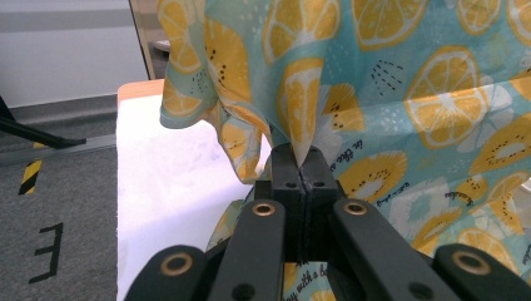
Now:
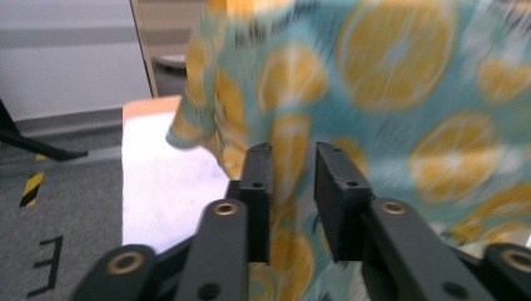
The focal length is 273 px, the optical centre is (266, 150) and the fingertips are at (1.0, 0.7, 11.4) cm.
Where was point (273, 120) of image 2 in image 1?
[284, 71]
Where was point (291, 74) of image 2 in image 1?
[300, 12]
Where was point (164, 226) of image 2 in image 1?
[161, 209]
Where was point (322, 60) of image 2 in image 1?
out of view
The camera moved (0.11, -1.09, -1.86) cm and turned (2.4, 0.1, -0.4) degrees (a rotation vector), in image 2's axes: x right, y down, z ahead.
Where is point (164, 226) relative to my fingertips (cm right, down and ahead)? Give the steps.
In image 1: (161, 209)
Lens distortion: small
Without the rotation = (161, 209) rotated by (-2.4, -0.1, 0.4) degrees = (159, 220)
Parallax in y = 220 - 226 = -6 px, too small to triangulate
Estimated depth ~ 31.1 cm
Right of the camera = (x - centre x) * depth / focal length = (164 - 266) * 31.1 / 273 = -11.6 cm
Down from the camera = (y - centre y) * depth / focal length = (226 - 150) * 31.1 / 273 = 8.7 cm
Offset = (right, down, depth) - fingertips = (-11.6, 8.7, 31.1) - (1.0, 0.7, 11.4) = (-12.6, 8.0, 19.7) cm
Would closing now pinch that exact spot? no
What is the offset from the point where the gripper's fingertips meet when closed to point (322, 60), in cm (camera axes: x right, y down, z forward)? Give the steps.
In image 1: out of view, so can't triangulate
Estimated depth ~ 12.6 cm
Right of the camera = (x - centre x) * depth / focal length = (322 - 266) * 12.6 / 273 = 2.6 cm
Down from the camera = (y - centre y) * depth / focal length = (60 - 150) * 12.6 / 273 = -4.2 cm
Offset = (right, down, depth) - fingertips = (2.6, -4.2, 12.6) - (1.0, 0.7, 11.4) = (1.6, -4.9, 1.2) cm
Would closing now pinch that exact spot? no
